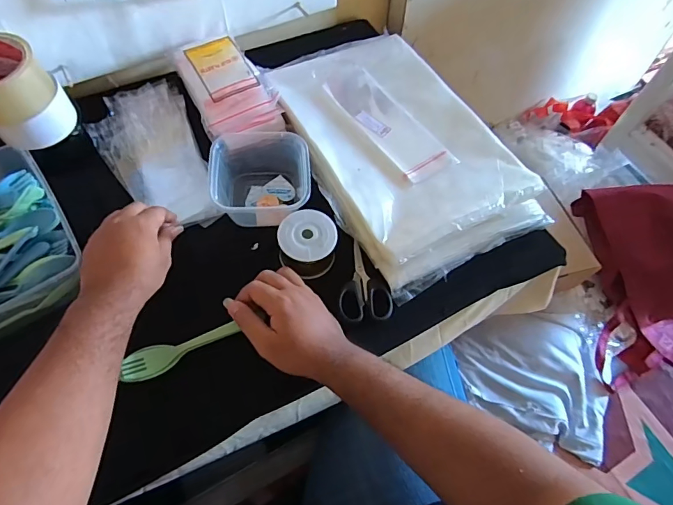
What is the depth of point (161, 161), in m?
0.559
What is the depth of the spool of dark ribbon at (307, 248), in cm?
51.3
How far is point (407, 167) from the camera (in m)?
0.577
